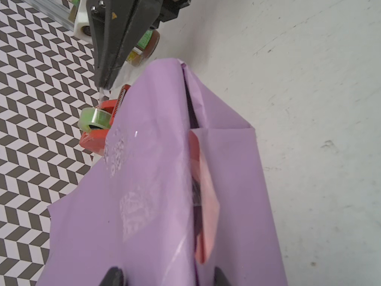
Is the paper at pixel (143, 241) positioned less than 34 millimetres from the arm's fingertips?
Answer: Yes.
